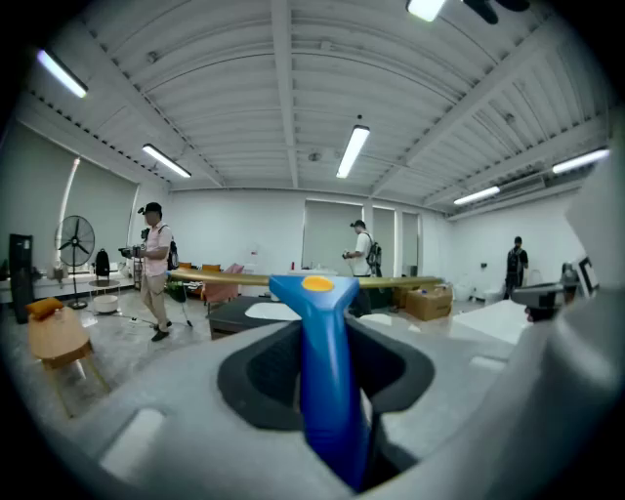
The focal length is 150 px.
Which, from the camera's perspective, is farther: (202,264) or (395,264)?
(395,264)

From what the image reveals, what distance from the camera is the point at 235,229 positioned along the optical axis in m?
3.220

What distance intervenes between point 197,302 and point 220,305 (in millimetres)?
631

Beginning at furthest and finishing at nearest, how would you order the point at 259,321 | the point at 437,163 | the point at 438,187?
1. the point at 438,187
2. the point at 437,163
3. the point at 259,321

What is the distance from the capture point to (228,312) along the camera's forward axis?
764 millimetres

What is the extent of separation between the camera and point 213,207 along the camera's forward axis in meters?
3.166

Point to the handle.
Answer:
(326, 391)

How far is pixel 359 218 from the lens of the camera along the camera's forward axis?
3750 millimetres

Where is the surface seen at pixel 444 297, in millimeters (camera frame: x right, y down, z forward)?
(2407, 938, 2224)

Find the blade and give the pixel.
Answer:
(234, 280)

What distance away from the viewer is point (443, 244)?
3.842 metres

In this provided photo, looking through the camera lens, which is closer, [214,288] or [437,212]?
[214,288]

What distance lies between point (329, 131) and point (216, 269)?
3481 mm

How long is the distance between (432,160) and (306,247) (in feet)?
10.310

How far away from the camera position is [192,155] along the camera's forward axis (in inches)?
74.51

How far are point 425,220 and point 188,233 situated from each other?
21.395 feet

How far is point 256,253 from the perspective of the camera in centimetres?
301.4

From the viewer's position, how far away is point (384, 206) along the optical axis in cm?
374.5

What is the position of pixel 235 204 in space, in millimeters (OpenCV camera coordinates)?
(-2011, -1069, 3255)
